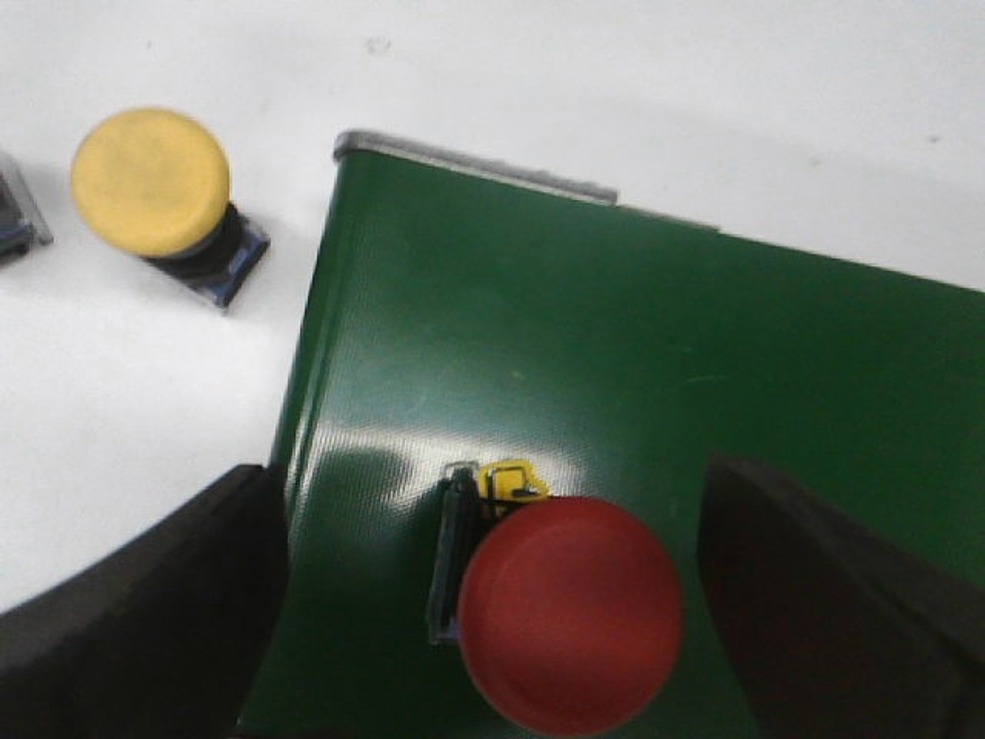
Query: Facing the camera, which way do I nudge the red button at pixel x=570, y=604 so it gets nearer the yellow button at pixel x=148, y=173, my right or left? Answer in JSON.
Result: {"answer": "right"}
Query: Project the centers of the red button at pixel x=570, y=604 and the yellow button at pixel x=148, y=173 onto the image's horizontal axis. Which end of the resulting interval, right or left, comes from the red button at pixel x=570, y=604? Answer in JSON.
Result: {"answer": "right"}
